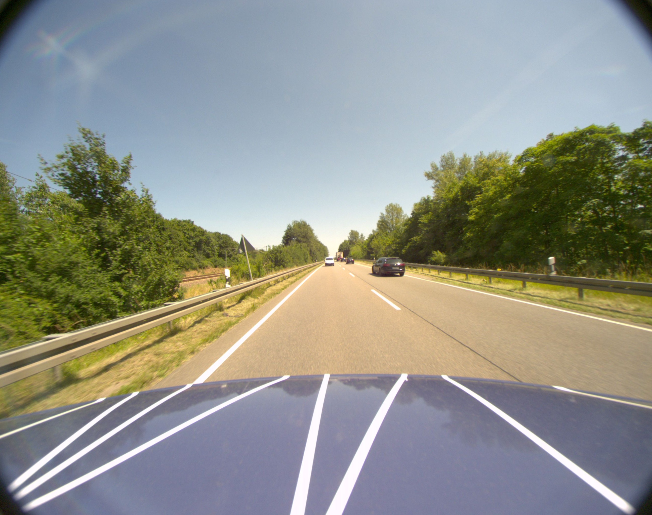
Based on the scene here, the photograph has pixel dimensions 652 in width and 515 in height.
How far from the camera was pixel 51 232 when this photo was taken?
591cm

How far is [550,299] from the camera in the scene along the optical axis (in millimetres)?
7489

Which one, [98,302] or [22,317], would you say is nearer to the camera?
[22,317]

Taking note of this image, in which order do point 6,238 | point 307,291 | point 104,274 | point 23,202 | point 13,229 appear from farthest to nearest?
point 23,202 > point 307,291 > point 104,274 > point 13,229 > point 6,238

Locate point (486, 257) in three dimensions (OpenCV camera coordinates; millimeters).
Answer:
(14768, -197, 21187)

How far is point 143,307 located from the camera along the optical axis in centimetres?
712

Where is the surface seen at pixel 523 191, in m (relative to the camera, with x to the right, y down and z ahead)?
(14.74, -5.13, 17.17)

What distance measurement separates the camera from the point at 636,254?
12.2m

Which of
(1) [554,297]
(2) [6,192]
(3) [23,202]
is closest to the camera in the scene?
(1) [554,297]

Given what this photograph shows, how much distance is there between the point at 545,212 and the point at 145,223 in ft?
72.5

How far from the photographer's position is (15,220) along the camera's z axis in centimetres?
614

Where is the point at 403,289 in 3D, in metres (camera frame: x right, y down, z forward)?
(3.64, 1.42, 10.98)

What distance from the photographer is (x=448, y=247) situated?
28318 mm

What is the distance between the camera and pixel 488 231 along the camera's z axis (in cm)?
2037

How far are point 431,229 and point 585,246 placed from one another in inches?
742

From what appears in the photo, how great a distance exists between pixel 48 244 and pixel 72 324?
2148mm

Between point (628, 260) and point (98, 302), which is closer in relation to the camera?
point (98, 302)

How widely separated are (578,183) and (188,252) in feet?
230

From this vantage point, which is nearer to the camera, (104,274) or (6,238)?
(6,238)

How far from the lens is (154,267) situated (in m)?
7.88

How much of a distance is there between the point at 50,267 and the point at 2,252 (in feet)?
2.59

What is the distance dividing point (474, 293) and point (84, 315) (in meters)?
13.1

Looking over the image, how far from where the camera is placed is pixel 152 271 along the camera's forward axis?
24.9ft
